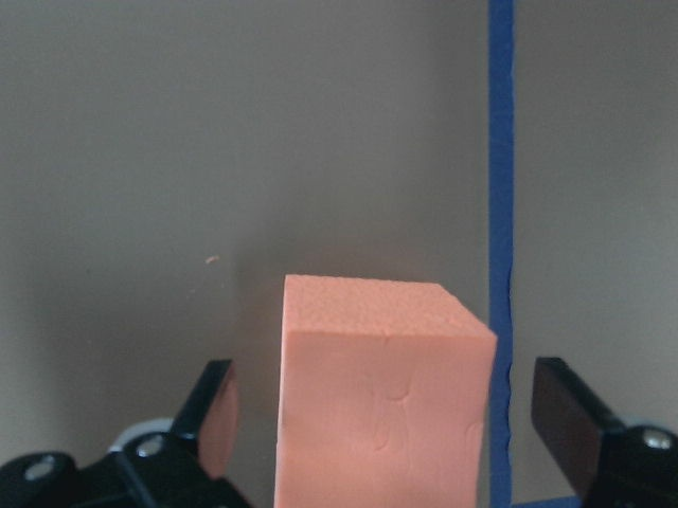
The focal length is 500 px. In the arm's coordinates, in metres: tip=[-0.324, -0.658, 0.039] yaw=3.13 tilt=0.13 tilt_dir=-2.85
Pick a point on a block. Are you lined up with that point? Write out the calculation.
Block: at (387, 360)
Going straight down, the gripper lands at: (383, 372)
Gap right in the image ≈ -0.003 m
Gap up in the image ≈ 0.015 m
Image right, in the arm's axes = (cos(yaw), sin(yaw)) = (cos(3.13), sin(3.13)) = (-1.000, 0.012)
Image up, in the arm's axes = (-sin(yaw), cos(yaw)) = (-0.012, -1.000)
Move = gap right × image right + gap up × image up = -0.003 × (-1.000, 0.012) + 0.015 × (-0.012, -1.000) = (0.003, -0.015) m
Target = tip + move = (-0.324, -0.658) + (0.003, -0.015) = (-0.321, -0.673) m
Length of the move = √(0.003² + (-0.015)²) = 0.015 m
Lined up (within 0.02 m)? 0.015 < 0.02, so yes
